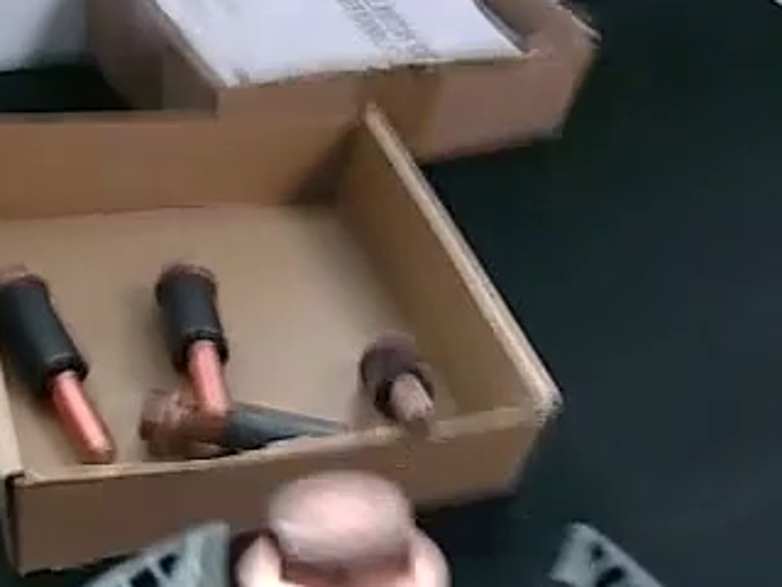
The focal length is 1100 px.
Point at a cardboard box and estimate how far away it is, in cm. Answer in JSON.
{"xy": [453, 108], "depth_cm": 45.5}
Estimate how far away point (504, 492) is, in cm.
33.1
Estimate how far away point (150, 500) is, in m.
0.29
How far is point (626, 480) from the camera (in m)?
0.34
